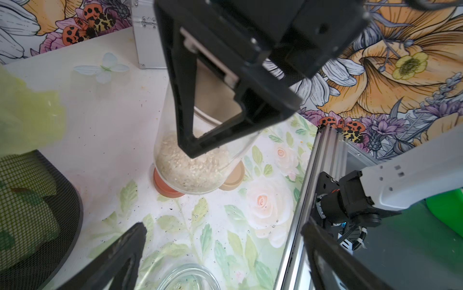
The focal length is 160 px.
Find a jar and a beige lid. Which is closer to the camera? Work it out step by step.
Jar: pixel (196, 175), depth ≈ 16.4 cm
Beige lid: pixel (234, 180), depth ≈ 35.9 cm
Comparison: 16.4 < 35.9
Closer: jar
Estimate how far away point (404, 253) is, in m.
0.42
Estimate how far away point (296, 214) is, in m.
0.38
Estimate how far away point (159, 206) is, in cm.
30.5
